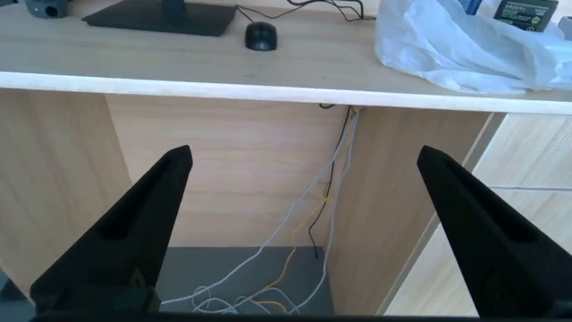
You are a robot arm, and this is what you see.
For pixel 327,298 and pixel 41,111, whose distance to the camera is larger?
pixel 327,298
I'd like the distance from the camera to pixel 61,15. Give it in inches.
18.9 inches
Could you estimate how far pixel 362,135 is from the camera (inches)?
32.7 inches
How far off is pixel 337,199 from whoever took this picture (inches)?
41.0 inches
